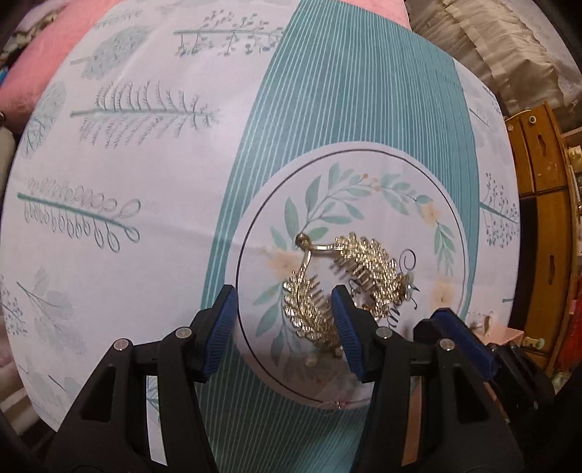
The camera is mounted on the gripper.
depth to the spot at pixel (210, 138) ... 131 mm.
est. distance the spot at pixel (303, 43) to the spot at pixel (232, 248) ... 185 mm.
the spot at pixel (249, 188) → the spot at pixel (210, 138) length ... 43 mm.
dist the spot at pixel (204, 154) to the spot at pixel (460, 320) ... 187 mm.
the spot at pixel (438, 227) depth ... 152 mm.
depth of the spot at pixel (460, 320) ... 93 mm.
